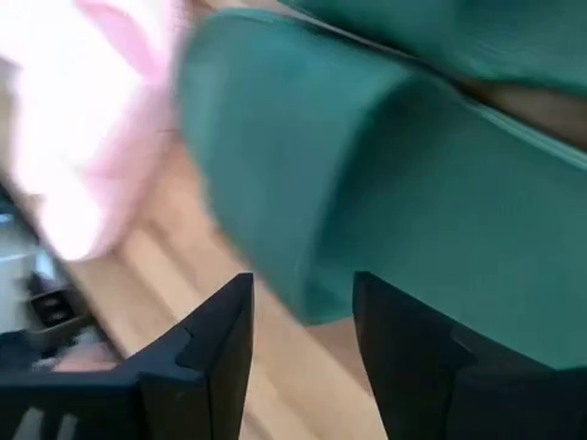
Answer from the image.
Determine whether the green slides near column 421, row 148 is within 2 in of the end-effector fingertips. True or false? False
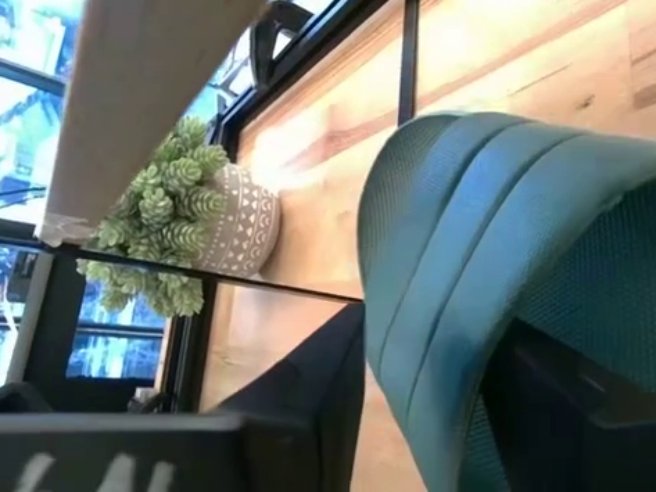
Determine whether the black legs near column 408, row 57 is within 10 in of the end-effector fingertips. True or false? True
